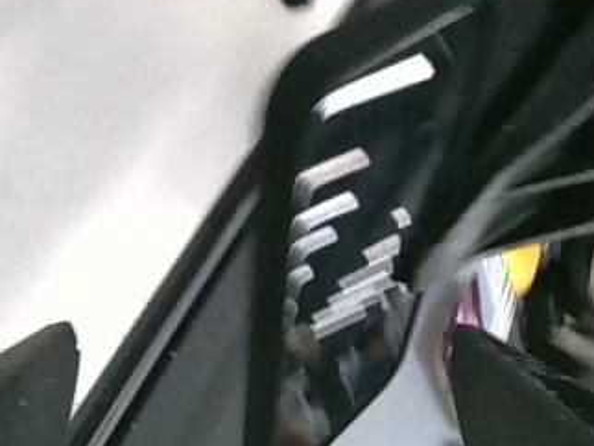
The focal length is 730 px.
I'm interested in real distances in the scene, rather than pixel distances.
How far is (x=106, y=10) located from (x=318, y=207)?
0.872 ft

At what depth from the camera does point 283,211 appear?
14.9cm

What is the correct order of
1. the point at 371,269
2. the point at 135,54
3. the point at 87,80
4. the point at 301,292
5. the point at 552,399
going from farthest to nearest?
the point at 135,54, the point at 87,80, the point at 371,269, the point at 301,292, the point at 552,399

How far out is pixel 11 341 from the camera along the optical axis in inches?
12.78

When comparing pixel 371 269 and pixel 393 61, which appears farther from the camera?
pixel 371 269

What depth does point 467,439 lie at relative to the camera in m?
0.130

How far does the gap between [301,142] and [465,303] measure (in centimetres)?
74.5

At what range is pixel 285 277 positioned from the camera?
0.163 metres

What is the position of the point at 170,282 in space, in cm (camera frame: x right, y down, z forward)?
(-7.5, 3.5, 42.4)

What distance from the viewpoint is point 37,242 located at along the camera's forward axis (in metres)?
0.337

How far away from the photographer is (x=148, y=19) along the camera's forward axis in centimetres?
40.4

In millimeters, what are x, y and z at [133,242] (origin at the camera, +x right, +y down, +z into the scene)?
(-90, 11, 394)

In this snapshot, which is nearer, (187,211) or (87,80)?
(87,80)

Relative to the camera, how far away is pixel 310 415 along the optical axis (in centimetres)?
20.9

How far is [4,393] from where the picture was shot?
10.3 centimetres

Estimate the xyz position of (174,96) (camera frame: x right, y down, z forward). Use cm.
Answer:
(-7.2, -7.3, 42.4)

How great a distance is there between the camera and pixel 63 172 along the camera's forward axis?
1.151 ft

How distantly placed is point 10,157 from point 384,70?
0.235 m

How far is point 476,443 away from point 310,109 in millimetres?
65

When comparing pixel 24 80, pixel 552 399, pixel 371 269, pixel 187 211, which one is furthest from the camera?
pixel 187 211

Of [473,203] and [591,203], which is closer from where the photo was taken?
[473,203]

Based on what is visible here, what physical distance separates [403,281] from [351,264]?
0.035 m

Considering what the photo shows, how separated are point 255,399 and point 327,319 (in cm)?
2.9
